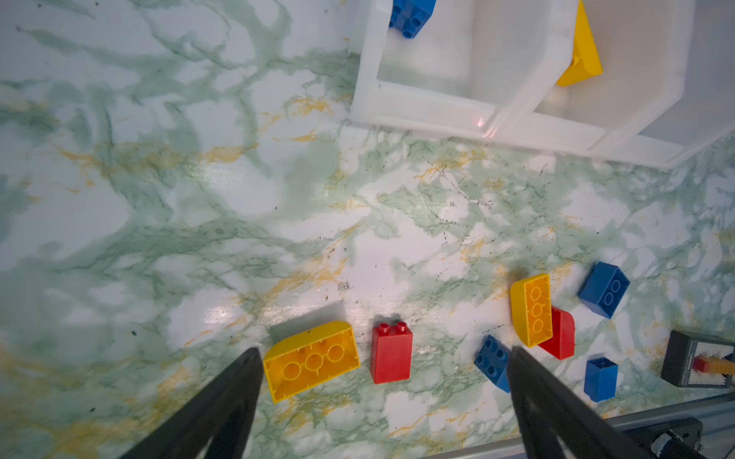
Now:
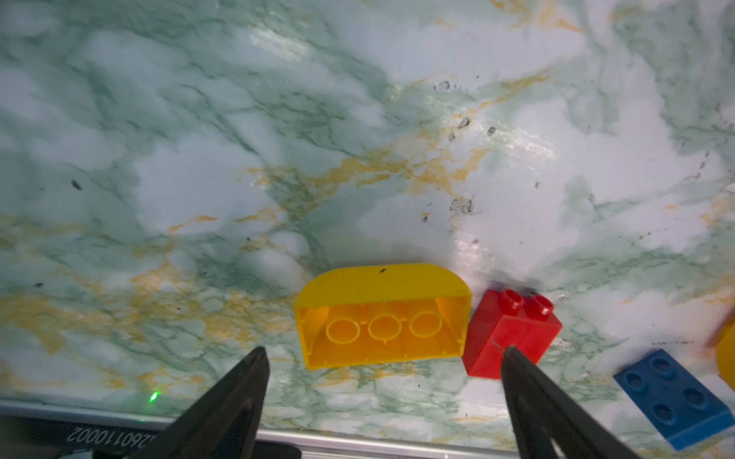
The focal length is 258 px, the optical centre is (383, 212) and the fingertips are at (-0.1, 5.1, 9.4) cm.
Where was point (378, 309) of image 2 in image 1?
[308, 351]
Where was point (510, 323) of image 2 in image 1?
[384, 341]
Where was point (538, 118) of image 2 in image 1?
[364, 239]
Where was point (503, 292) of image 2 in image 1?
[379, 325]
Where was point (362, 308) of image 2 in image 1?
[299, 352]
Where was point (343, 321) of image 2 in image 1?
[290, 364]
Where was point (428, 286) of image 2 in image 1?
[332, 330]
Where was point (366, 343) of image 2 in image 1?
[306, 375]
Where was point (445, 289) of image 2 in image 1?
[341, 329]
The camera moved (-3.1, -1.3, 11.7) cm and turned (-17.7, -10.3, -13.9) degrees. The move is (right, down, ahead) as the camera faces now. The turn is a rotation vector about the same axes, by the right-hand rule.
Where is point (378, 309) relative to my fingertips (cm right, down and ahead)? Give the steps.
Match in image 1: (308, 351)
Lens distortion: small, but non-square pixels can throw off triangulation
Depth by eye ≈ 9.8 cm
Right of the camera ≈ -0.2 cm
Down from the camera ≈ 3.5 cm
From the fingertips = (right, down, depth) - fingertips = (-0.2, 3.5, 9.8) - (-0.1, 5.1, 9.4) = (-0.1, -1.6, 0.4) cm
Is that point where the fingertips would close? maybe
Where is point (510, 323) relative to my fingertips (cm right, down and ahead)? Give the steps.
Match in image 1: (384, 341)
Lens distortion: small
Corrected for the turn = (384, 341) rotated by (17.7, 10.3, 13.9) degrees = (409, 256)
Parallax in x = 409 - 510 = -101 px
Pixels from centre = 409 - 383 = 26 px
Depth = (focal length × move right - pixels from centre × move ahead) / parallax = (258 × (-3.1) - 26 × 11.7) / (-101) = (-799.8 - 304.2) / (-101) = -1104 / (-101) = 10.9 cm
Right of the camera ≈ 5.3 cm
Down from the camera ≈ 4.4 cm
From the fingertips = (right, down, depth) - fingertips = (5.3, 4.4, 10.9) - (-0.1, 5.1, 9.4) = (5.4, -0.7, 1.5) cm
Is that point where the fingertips would close? no
